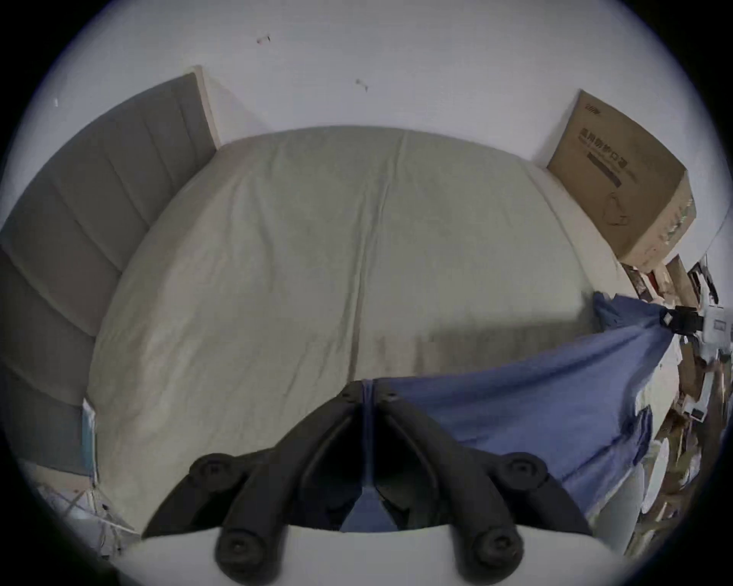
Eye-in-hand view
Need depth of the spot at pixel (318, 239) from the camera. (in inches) 12.8 inches
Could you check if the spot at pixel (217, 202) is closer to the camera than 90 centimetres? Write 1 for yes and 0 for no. 1
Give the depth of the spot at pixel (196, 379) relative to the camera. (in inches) 8.1 inches
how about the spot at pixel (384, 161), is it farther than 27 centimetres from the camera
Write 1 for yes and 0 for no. 1
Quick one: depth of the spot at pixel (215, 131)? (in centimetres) 55.5 centimetres
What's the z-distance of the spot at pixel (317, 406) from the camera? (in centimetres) 20.7 centimetres
